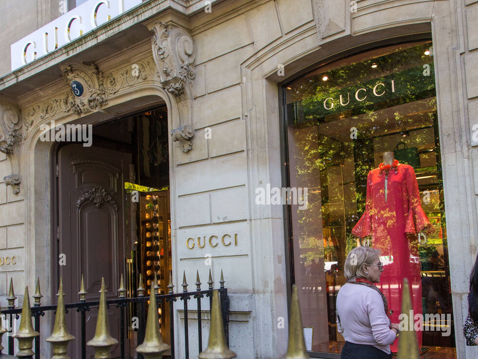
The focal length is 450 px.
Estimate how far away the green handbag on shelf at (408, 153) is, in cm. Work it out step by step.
Edge pixels: (393, 151), (420, 163)
True size ≈ 33.9 cm
Size in pixels = √((420 − 393)² + (163 − 151)²) = 30 px
Depth = focal length × true size / size in pixels = 450 × 33.9 / 30 = 508.5 cm
